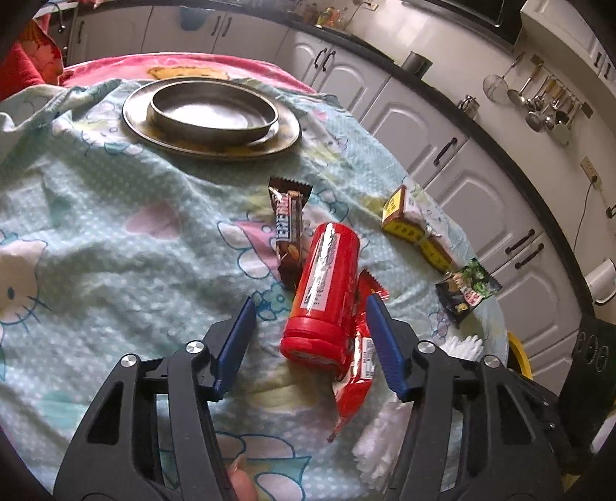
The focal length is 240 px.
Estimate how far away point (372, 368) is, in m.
0.109
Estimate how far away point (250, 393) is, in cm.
9.7
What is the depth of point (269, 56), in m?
1.111
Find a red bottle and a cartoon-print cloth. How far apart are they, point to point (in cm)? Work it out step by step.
Red bottle: pixel (317, 338), depth ≈ 10.4 cm
Cartoon-print cloth: pixel (129, 246), depth ≈ 10.2 cm
Gap in the image plane ≈ 11.0 cm
Depth gap = 10.4 − 10.2 = 0.2 cm
Distance = √(gap in the image plane² + depth gap²) = √(11.0² + 0.2²) = 11.0 cm
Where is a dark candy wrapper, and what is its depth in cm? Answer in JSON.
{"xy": [289, 195], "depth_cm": 16.8}
